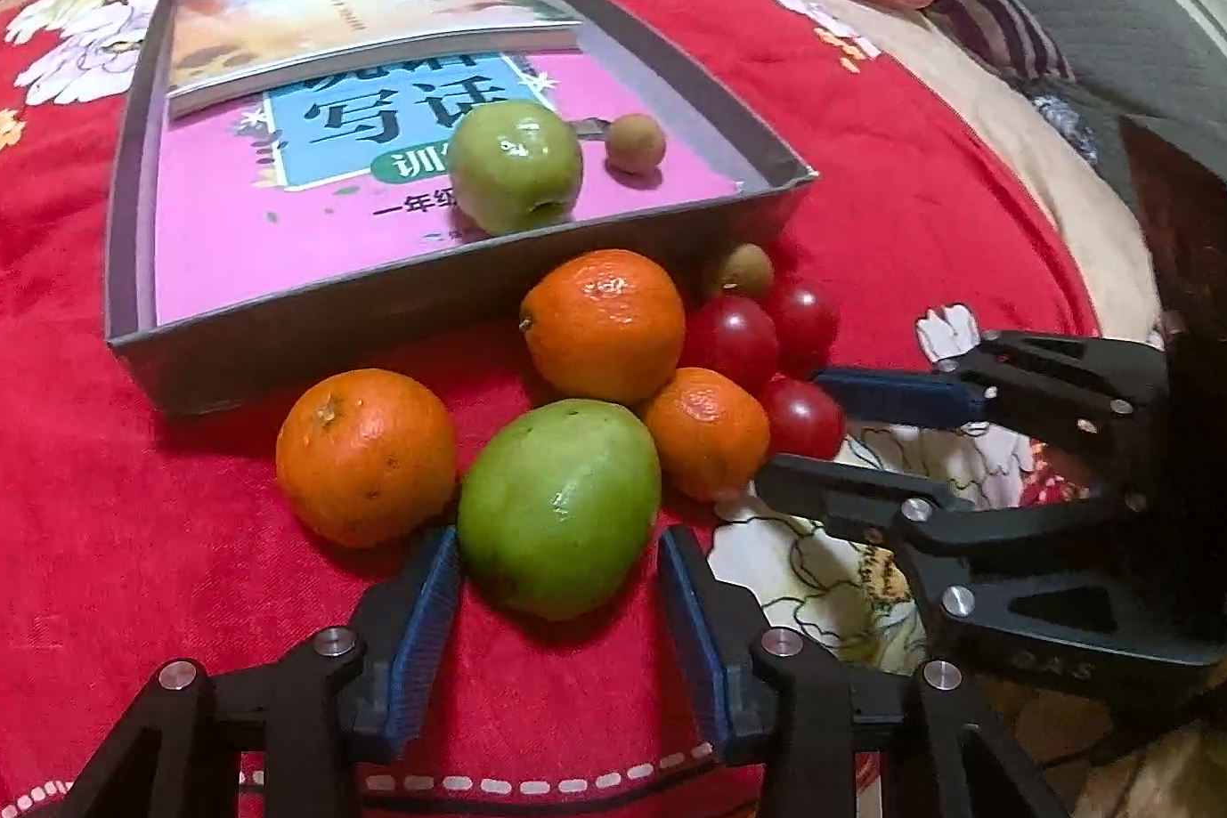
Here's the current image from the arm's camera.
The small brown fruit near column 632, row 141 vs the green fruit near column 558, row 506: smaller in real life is the small brown fruit.
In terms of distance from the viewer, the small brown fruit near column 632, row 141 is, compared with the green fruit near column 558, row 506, farther.
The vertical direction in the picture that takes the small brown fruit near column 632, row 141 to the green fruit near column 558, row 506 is down.
